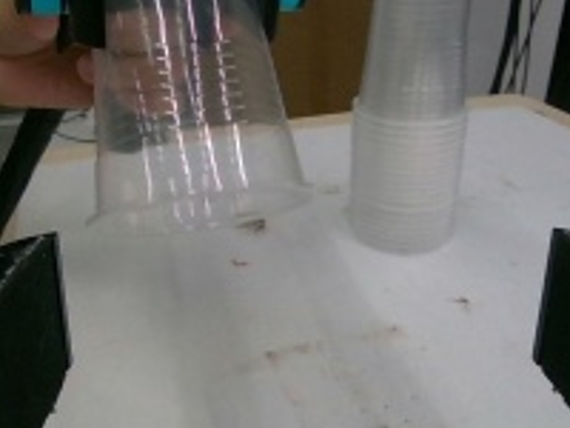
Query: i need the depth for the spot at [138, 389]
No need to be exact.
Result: 29 cm
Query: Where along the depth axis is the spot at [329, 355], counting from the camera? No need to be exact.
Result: 32 cm
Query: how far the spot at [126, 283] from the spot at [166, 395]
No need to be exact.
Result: 11 cm
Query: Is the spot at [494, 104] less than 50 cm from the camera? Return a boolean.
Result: False
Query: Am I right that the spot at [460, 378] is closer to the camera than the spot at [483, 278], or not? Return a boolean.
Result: True
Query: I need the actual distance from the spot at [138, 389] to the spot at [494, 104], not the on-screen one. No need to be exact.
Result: 53 cm
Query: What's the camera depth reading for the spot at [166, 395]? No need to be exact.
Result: 29 cm
